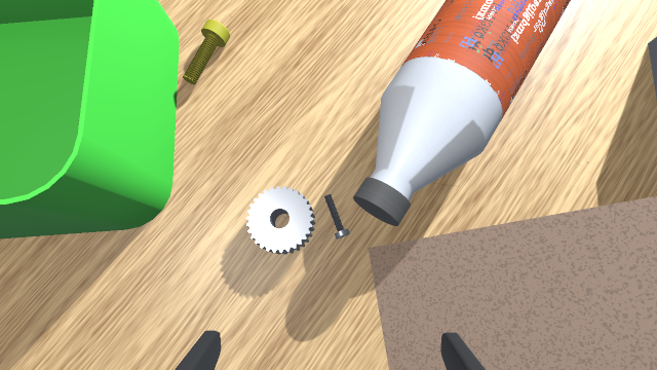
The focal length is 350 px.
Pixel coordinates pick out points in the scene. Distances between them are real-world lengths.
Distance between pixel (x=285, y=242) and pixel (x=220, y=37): 0.157 m
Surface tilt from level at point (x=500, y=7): 2°
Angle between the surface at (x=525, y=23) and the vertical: 64°
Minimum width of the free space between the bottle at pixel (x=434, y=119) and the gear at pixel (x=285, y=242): 0.027 m
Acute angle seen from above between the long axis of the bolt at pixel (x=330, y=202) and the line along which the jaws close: 69°
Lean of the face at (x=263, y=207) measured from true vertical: 90°
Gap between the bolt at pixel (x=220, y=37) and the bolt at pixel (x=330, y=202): 0.125 m
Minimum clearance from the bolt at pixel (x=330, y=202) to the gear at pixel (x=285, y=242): 0.009 m
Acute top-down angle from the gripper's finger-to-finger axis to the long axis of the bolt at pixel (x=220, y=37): 67°
